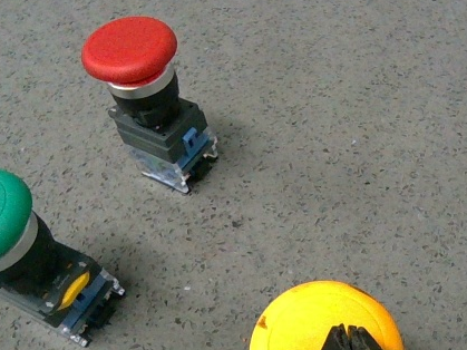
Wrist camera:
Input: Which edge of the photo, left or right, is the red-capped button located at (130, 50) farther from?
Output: right
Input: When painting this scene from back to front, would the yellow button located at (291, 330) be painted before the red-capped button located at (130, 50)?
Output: no
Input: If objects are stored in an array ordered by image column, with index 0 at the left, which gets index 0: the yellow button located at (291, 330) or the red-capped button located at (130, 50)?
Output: the red-capped button
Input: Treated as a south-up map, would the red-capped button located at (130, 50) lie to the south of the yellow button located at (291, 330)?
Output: yes
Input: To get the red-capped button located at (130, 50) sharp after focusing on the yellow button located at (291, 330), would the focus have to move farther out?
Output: yes
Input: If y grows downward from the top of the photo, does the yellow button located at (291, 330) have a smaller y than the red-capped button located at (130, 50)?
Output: no
